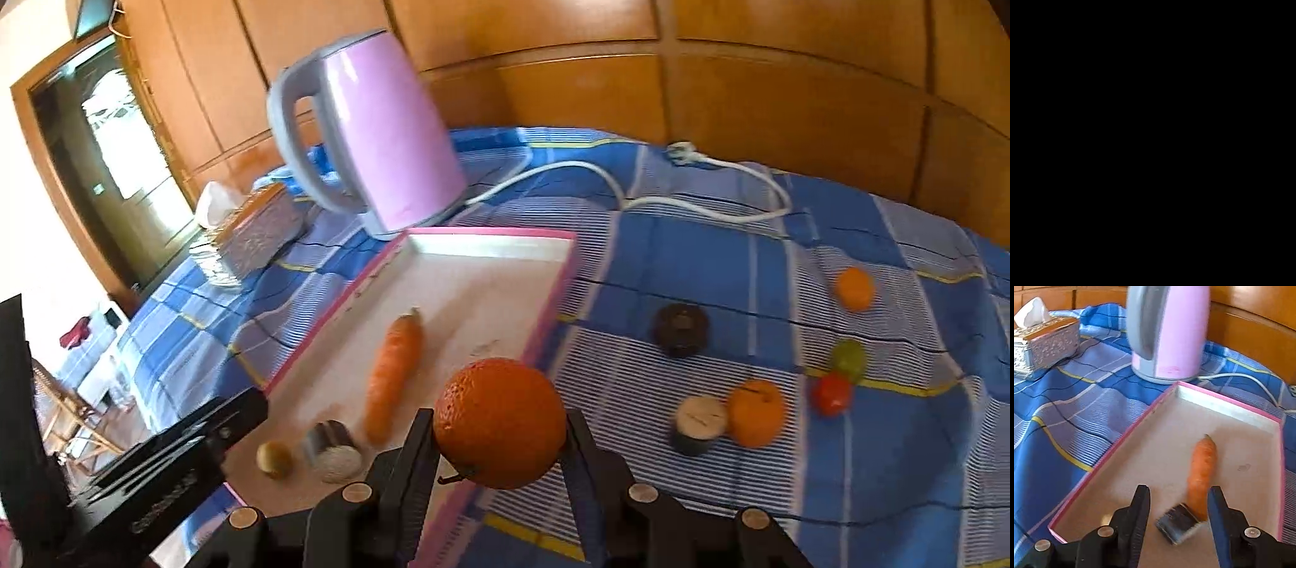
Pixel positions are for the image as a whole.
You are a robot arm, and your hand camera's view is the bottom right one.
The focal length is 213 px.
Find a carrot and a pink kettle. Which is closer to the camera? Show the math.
Carrot: pixel (1202, 471), depth ~ 22.0 cm
Pink kettle: pixel (1169, 322), depth ~ 31.5 cm
Compare the depths: 22.0 < 31.5
Closer: carrot
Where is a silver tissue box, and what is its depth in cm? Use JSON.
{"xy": [1041, 346], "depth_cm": 32.9}
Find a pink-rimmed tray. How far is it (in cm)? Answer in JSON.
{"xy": [1279, 471], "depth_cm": 24.1}
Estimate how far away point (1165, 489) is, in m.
0.222
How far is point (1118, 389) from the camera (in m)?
0.357
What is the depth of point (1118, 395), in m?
0.341
